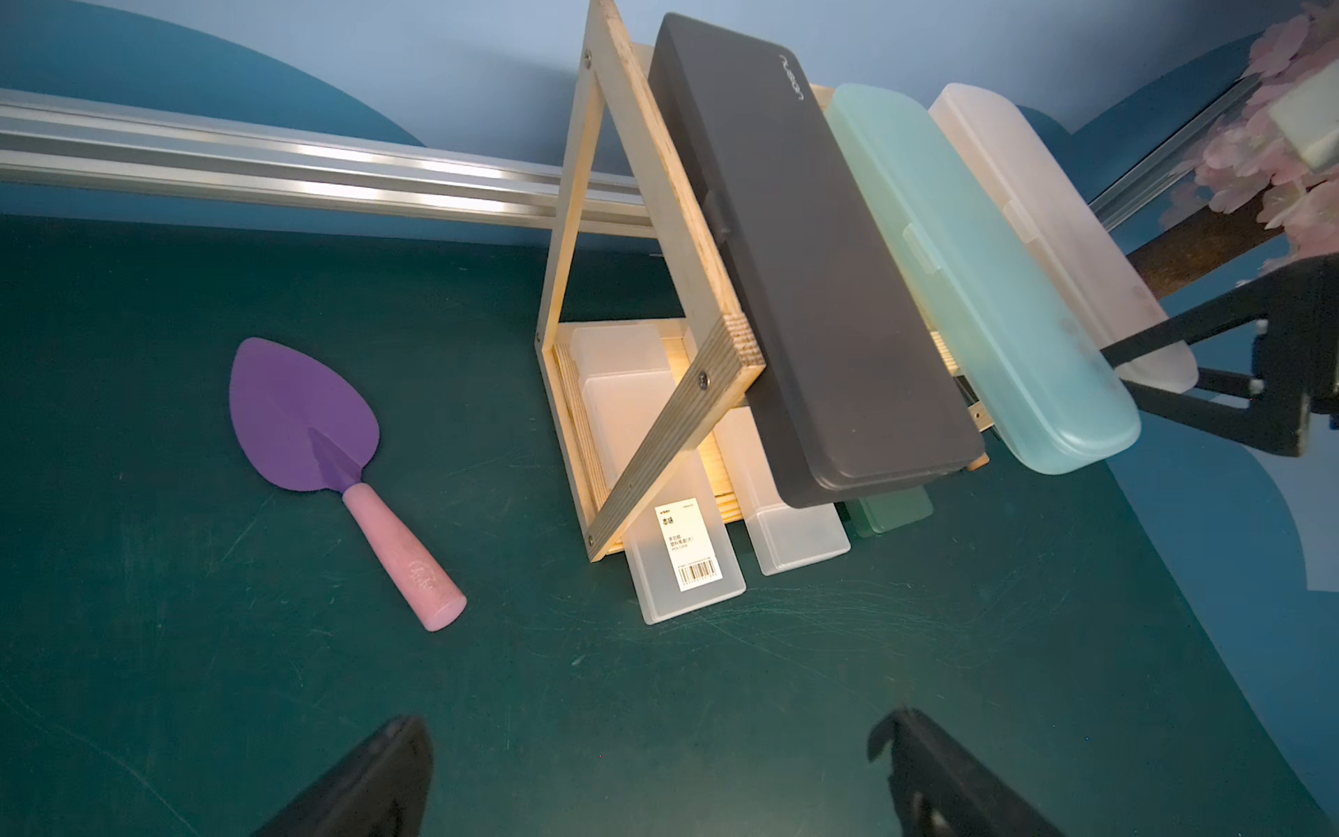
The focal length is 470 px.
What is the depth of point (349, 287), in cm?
34.8
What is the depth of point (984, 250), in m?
0.21
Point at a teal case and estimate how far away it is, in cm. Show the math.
Position in the image: (1048, 388)
Opposite edges: (844, 85), (1095, 460)
Size in the image = √((1095 − 844)² + (460 − 85)²) = 451 px
True size ≈ 19.5 cm
Depth = focal length × true size / size in the image = 470 × 19.5 / 451 = 20.3 cm
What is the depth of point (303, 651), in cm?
25.9
